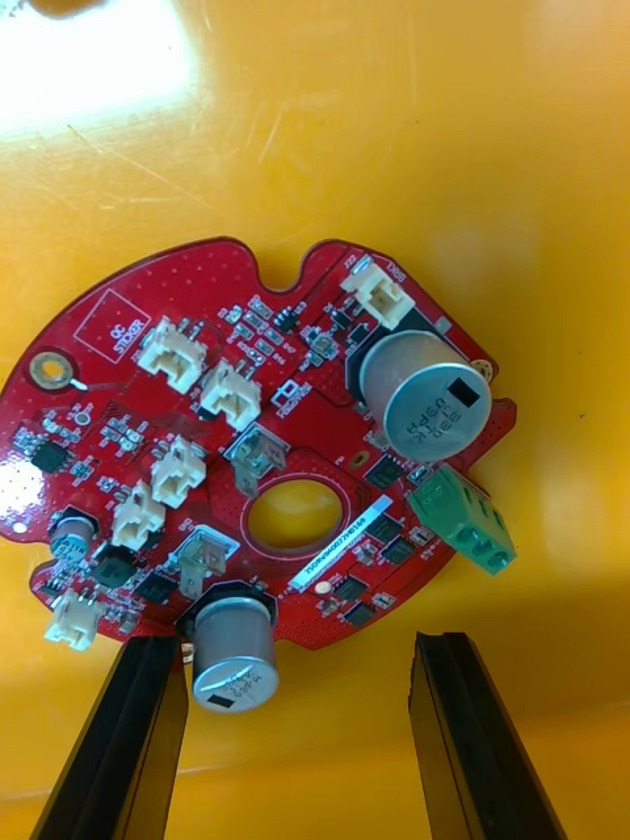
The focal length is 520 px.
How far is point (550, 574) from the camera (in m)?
0.12
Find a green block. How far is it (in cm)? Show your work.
Location: (462, 517)
Opposite edges: (424, 484), (511, 560)
Size in the image = √((511 − 424)² + (560 − 484)²) = 116 px
Real size ≈ 2.1 cm
Depth = focal length × real size ÷ size in the image = 520 × 2.1 ÷ 116 = 9.4 cm
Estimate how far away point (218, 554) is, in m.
0.10
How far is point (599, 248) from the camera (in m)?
0.09
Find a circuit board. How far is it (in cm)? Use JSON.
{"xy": [108, 427], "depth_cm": 8.3}
